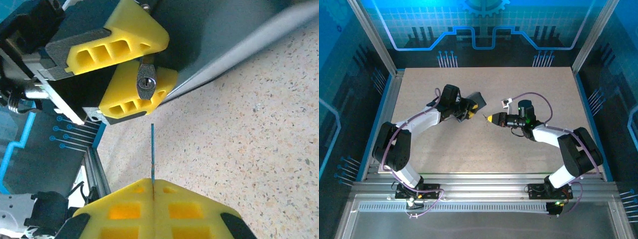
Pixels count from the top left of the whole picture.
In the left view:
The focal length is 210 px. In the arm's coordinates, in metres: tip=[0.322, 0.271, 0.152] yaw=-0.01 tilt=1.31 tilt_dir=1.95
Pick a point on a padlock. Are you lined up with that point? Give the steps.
Padlock: pixel (146, 82)
Spot straight below the gripper: (309, 221)
Gap right in the image ≈ -0.006 m
Gap up in the image ≈ 0.071 m
Image right, in the arm's axes = (cos(yaw), sin(yaw)) = (cos(-0.01), sin(-0.01)) = (1.000, -0.010)
Image up, in the arm's axes = (-sin(yaw), cos(yaw)) = (0.010, 1.000)
Move = gap right × image right + gap up × image up = -0.006 × (1.000, -0.010) + 0.071 × (0.010, 1.000) = (-0.005, 0.071) m
Goal = tip + move = (0.322, 0.271) + (-0.005, 0.071) = (0.317, 0.342) m
Length of the move = √((-0.005)² + 0.071²) = 0.071 m
Lined up (within 0.02 m)? 0.071 ≥ 0.02, so no
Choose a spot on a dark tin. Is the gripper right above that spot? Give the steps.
Dark tin: pixel (215, 23)
Spot straight below the gripper: (309, 221)
Gap right in the image ≈ 0.043 m, after correcting for the viewing angle (in raw pixels, the point is left of the landing spot)
Gap up in the image ≈ 0.089 m
Image right, in the arm's axes = (cos(yaw), sin(yaw)) = (cos(-0.01), sin(-0.01)) = (1.000, -0.010)
Image up, in the arm's axes = (-sin(yaw), cos(yaw)) = (0.010, 1.000)
Move = gap right × image right + gap up × image up = 0.043 × (1.000, -0.010) + 0.089 × (0.010, 1.000) = (0.044, 0.089) m
Goal = tip + move = (0.322, 0.271) + (0.044, 0.089) = (0.366, 0.360) m
Length of the move = √(0.044² + 0.089²) = 0.099 m
Lined up (within 0.02 m)? 0.099 ≥ 0.02, so no
